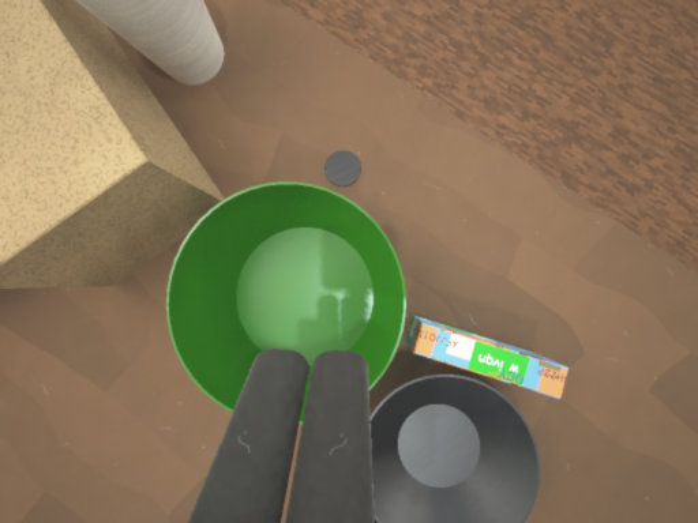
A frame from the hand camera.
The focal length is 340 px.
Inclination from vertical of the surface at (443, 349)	90 deg
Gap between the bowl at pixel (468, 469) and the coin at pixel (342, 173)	135 mm
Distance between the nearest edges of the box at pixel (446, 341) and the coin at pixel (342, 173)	100 mm
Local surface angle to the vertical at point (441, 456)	90 deg
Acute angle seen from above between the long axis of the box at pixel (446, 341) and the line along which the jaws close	16 deg
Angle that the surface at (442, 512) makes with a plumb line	46 deg
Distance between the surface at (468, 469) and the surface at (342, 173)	215 mm
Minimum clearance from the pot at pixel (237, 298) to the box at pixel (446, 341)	14 mm
